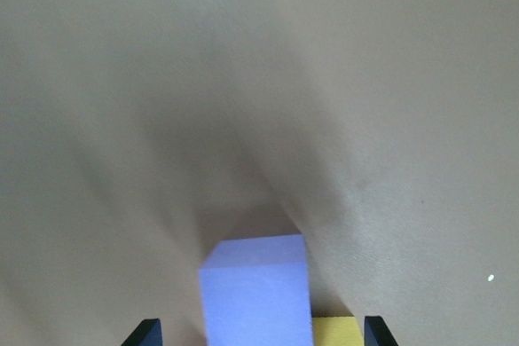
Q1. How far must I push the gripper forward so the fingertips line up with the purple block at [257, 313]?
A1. 0.8 inches

